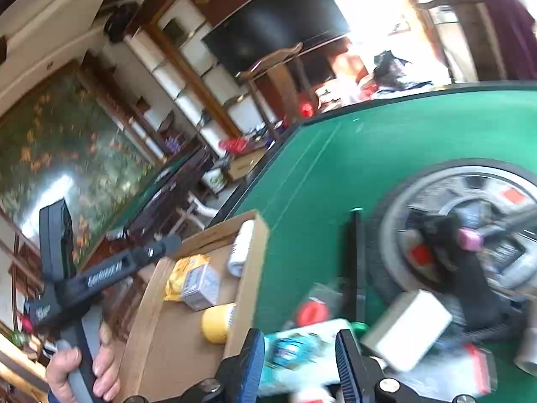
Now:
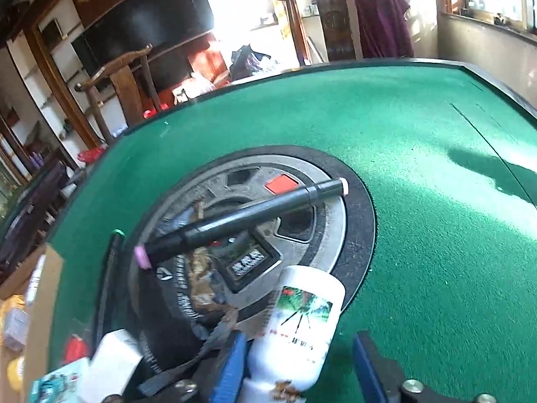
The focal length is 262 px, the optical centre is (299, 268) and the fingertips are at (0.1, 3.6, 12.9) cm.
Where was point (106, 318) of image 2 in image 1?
[367, 285]
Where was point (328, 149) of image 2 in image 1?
[534, 170]
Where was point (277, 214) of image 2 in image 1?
[530, 220]
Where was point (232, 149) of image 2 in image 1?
[452, 156]
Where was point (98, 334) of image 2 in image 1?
[359, 298]
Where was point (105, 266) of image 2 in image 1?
[351, 240]
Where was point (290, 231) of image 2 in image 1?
[532, 235]
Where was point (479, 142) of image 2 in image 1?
out of view
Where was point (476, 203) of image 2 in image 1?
out of view
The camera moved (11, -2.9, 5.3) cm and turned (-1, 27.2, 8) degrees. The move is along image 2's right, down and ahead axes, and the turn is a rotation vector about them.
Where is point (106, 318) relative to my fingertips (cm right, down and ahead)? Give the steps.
Match in image 1: (367, 285)
Lens distortion: too large to triangulate
Estimated depth ~ 17.2 cm
Right of the camera ~ -16.1 cm
Down from the camera ~ 4.2 cm
From the fingertips = (right, down, depth) - fingertips = (-16.1, 4.2, 17.2) - (0.1, 3.6, 12.9) = (-16.2, 0.6, 4.3) cm
Between the fingers? no
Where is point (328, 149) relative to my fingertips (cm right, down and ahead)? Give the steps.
Match in image 1: (534, 170)
Lens distortion: too large to triangulate
Estimated depth ~ 23.4 cm
Right of the camera ~ 2.8 cm
Down from the camera ~ -11.5 cm
From the fingertips = (right, down, depth) - fingertips = (2.8, -11.5, 23.4) - (0.1, 3.6, 12.9) = (2.7, -15.1, 10.5) cm
Between the fingers? no
